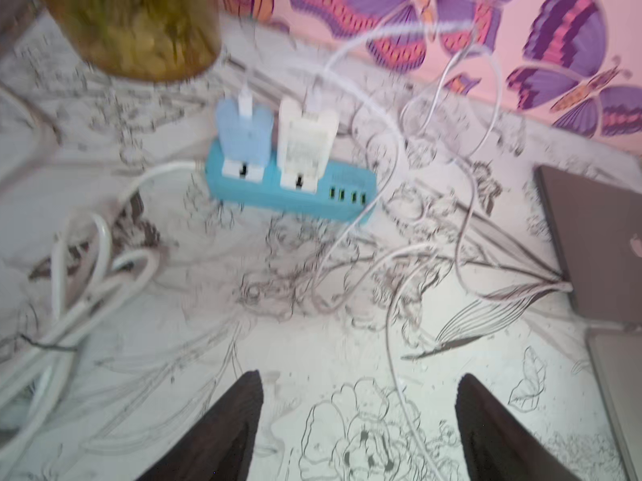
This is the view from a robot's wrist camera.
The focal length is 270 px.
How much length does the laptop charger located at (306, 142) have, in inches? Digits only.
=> 2.7
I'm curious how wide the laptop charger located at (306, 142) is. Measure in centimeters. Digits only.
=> 4.4
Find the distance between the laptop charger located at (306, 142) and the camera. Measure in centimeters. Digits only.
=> 22.3
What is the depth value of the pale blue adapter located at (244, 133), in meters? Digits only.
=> 0.216
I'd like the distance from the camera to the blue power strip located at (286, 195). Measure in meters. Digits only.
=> 0.247
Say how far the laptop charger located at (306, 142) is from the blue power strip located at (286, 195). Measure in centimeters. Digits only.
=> 5.0
